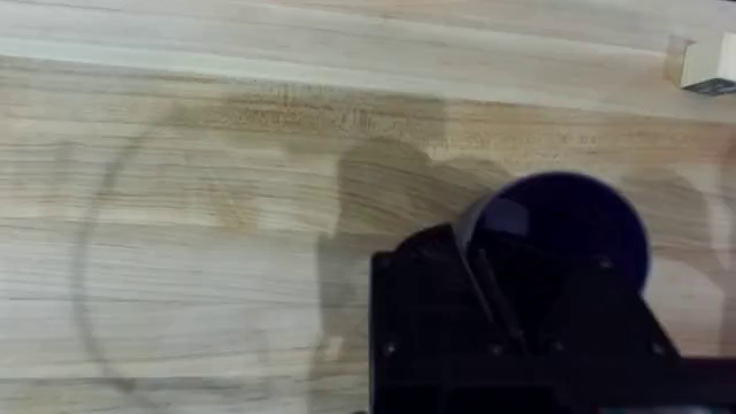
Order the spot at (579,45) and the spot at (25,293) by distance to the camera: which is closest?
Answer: It's the spot at (25,293).
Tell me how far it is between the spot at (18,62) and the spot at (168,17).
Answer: Looks like 8.9cm.
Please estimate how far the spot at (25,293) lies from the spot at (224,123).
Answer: 15.2cm or so.
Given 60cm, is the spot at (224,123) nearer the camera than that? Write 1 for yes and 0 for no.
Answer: 1
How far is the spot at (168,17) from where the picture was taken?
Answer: I'd estimate 25.7cm.
